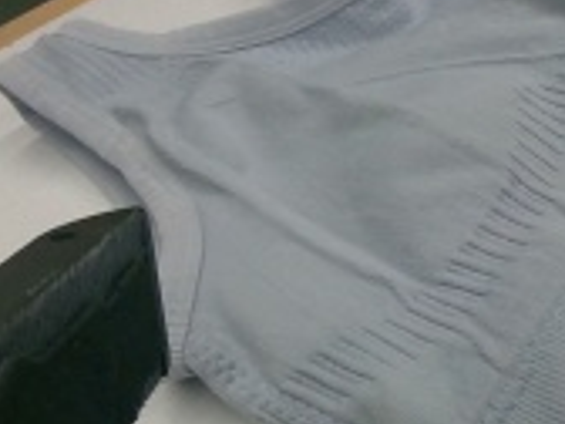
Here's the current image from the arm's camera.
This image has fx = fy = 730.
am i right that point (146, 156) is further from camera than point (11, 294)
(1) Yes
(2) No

(1) Yes

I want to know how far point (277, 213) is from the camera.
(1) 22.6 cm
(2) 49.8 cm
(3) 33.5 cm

(1) 22.6 cm

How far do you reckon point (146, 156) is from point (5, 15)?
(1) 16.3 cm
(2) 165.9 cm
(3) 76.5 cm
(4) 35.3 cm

(2) 165.9 cm

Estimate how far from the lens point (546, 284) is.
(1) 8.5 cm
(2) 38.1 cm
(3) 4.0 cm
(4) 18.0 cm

(4) 18.0 cm

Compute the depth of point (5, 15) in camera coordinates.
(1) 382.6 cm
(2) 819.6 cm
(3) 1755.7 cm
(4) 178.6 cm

(4) 178.6 cm

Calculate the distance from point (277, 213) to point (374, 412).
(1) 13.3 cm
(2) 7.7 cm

(2) 7.7 cm

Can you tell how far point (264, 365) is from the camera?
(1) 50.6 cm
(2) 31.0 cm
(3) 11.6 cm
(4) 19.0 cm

(4) 19.0 cm

